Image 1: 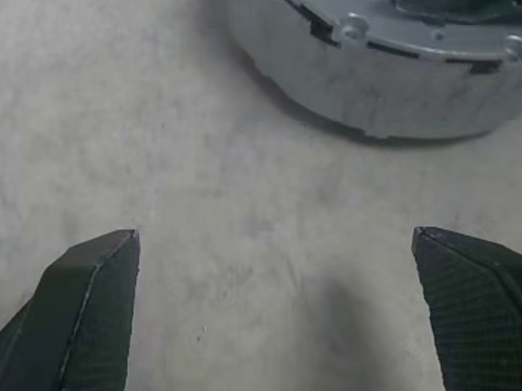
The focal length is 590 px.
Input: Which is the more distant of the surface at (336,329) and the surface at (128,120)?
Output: The surface at (128,120).
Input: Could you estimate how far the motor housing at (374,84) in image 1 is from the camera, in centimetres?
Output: 12.7 cm.
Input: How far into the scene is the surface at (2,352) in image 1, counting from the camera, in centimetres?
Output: 6.5 cm.
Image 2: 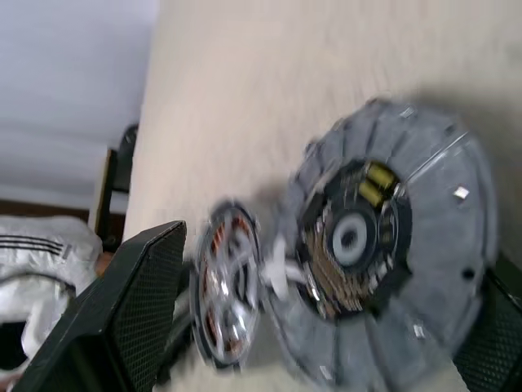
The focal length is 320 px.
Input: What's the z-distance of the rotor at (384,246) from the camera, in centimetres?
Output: 8.6 cm.
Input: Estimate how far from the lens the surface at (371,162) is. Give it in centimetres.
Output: 9.4 cm.
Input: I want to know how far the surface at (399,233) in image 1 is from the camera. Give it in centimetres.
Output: 13.0 cm.
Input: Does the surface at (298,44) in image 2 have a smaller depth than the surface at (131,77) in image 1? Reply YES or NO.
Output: NO.
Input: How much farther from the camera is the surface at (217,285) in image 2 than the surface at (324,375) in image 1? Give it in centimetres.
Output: 6.2 cm.
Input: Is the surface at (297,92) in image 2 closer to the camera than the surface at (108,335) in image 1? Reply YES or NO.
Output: NO.
